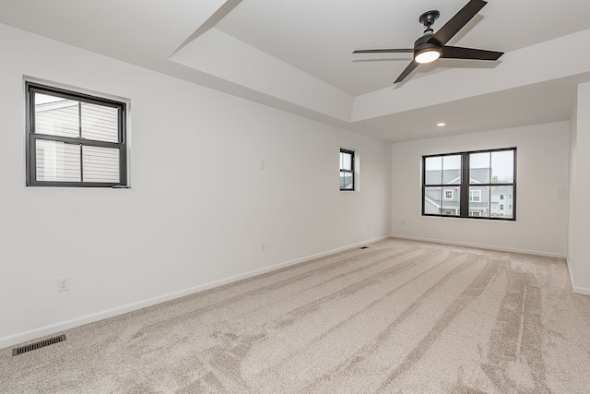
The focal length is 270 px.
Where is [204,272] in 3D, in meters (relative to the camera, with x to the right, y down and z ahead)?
(-1.14, 0.95, 3.42)

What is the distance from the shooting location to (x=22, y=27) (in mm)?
2215

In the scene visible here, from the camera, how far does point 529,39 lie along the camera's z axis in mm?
3008

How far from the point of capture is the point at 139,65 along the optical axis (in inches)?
113

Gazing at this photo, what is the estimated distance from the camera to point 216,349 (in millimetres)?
2121

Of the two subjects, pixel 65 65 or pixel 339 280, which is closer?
pixel 65 65

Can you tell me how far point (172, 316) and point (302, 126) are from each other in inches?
134

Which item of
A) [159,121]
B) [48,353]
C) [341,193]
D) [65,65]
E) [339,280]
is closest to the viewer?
[48,353]

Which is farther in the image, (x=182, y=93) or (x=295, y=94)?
(x=295, y=94)

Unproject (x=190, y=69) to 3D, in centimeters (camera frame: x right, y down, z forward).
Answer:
(-112, -136, 293)

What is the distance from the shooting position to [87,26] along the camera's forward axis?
221 cm

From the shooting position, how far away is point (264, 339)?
2273 mm

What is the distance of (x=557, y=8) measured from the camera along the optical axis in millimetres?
2498

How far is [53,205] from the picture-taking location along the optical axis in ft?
7.89

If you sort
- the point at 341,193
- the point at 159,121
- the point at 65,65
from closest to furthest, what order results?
1. the point at 65,65
2. the point at 159,121
3. the point at 341,193

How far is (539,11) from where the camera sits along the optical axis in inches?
99.9

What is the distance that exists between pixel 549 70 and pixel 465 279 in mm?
2722

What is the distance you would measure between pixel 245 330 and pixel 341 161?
419cm

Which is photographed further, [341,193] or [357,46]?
[341,193]

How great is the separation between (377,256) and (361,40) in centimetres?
357

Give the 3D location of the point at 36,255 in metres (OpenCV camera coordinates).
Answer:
(-2.20, 0.49, 2.33)

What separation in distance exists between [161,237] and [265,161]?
177cm

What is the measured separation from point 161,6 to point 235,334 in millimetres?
2639
